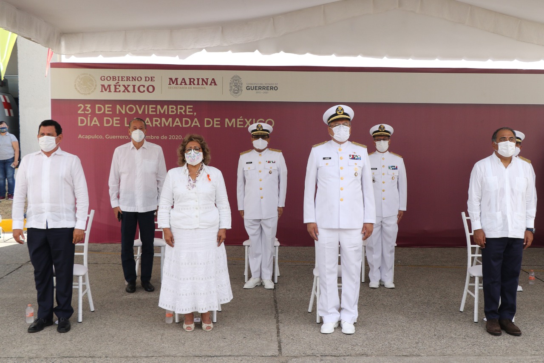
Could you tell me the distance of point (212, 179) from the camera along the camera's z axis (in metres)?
3.98

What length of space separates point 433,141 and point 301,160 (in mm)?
2087

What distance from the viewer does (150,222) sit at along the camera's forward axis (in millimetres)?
5098

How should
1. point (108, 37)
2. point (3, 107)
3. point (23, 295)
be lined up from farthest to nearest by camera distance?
point (3, 107), point (108, 37), point (23, 295)

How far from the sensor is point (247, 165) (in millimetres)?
5355

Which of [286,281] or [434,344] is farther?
[286,281]

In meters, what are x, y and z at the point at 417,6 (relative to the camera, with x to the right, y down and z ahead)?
(2.16, -2.60, 6.93)

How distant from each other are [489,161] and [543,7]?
3.46 m

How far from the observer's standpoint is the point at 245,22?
6.78 m

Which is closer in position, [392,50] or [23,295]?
[23,295]

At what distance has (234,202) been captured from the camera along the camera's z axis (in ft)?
23.7

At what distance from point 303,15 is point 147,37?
2.28 meters

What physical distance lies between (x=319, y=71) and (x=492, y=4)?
2.54 m

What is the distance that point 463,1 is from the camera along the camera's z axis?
6781 mm

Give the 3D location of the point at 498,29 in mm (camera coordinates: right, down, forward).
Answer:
(3389, -2274, 6965)

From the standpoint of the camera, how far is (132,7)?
554 centimetres

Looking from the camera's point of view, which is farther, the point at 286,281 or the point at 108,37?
the point at 108,37

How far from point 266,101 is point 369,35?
6.09 ft

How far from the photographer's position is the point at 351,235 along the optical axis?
395cm

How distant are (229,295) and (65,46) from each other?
474 centimetres

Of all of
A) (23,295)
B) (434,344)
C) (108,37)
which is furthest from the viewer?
(108,37)

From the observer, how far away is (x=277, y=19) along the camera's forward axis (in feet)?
22.3

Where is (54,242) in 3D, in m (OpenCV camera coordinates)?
(-1.82, 0.51, 3.90)
